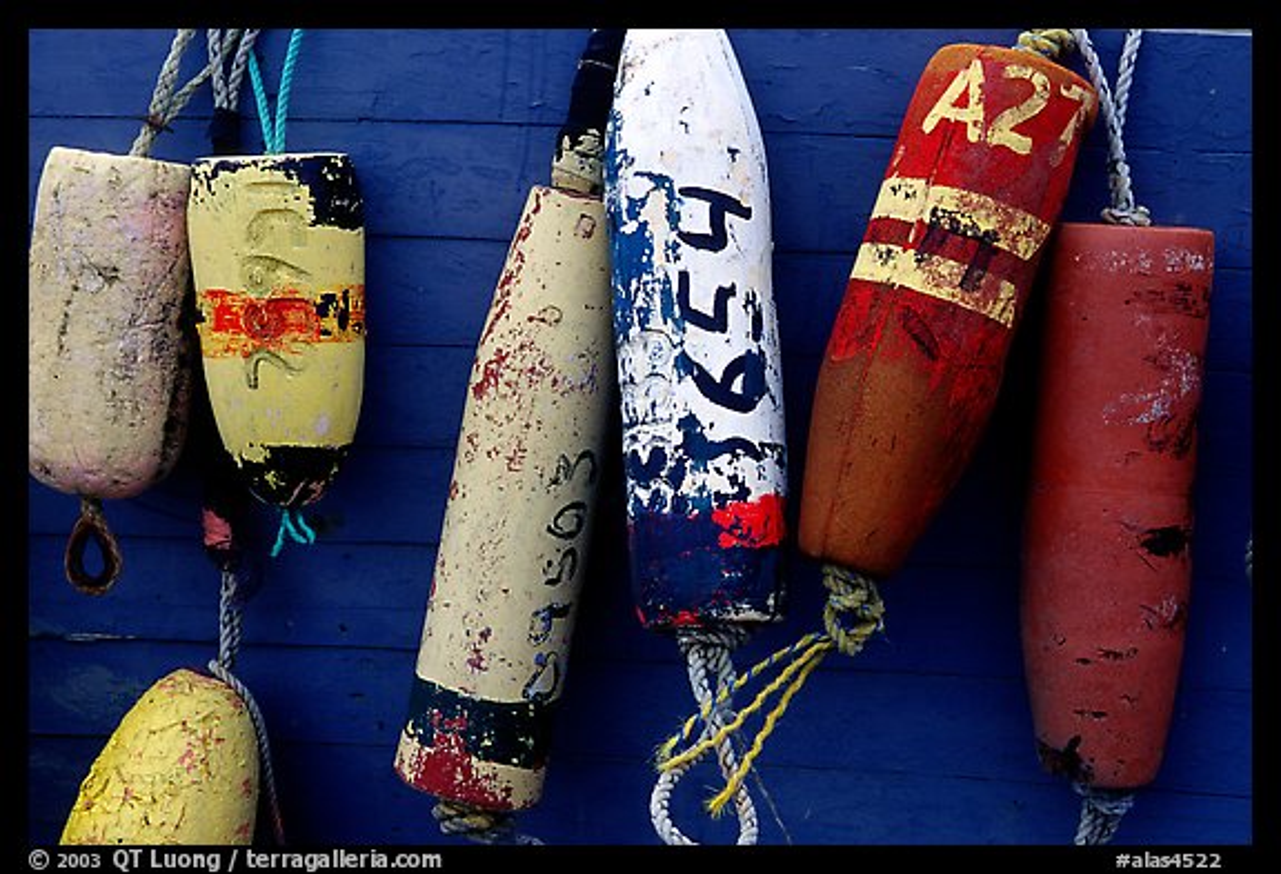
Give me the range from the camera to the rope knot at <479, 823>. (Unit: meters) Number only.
1.39
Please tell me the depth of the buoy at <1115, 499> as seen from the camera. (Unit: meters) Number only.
1.34
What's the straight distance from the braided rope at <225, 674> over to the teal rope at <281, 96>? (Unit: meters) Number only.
0.44
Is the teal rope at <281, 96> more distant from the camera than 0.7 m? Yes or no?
Yes.
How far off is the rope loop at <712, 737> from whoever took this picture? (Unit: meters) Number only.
1.35
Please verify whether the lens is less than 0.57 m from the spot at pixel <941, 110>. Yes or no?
No.
